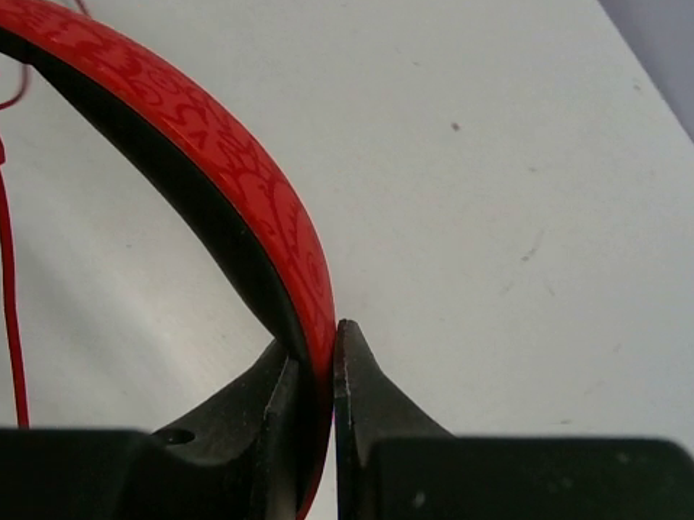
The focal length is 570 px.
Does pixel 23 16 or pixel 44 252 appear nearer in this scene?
pixel 23 16

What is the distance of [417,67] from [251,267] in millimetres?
358

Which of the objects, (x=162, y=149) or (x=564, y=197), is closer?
(x=162, y=149)

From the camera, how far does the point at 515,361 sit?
1.331 feet

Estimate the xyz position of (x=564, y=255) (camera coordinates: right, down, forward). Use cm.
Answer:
(16.9, -0.3, 44.1)

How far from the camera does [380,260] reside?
0.385m

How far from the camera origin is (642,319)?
45.7 cm

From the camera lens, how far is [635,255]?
468mm

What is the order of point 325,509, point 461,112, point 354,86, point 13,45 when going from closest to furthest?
point 13,45
point 325,509
point 354,86
point 461,112

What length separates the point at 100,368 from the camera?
31.0 centimetres

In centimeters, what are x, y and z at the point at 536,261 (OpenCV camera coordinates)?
(14.4, 0.1, 43.0)

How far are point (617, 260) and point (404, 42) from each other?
24.3 centimetres

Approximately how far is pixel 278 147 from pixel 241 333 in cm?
12.5

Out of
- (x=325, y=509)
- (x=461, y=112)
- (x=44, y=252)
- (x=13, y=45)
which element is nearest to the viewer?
(x=13, y=45)

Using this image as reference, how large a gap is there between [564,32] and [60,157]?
16.22 inches

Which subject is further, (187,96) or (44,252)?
(44,252)

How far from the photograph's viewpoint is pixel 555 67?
47.8 centimetres

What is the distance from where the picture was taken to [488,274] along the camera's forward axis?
1.354 ft

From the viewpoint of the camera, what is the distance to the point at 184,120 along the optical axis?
0.104m

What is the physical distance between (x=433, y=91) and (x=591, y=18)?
0.193 m

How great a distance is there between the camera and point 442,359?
386 mm

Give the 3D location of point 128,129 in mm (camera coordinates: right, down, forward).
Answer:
(-39, -23, 101)

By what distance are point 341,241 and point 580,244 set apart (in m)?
0.202
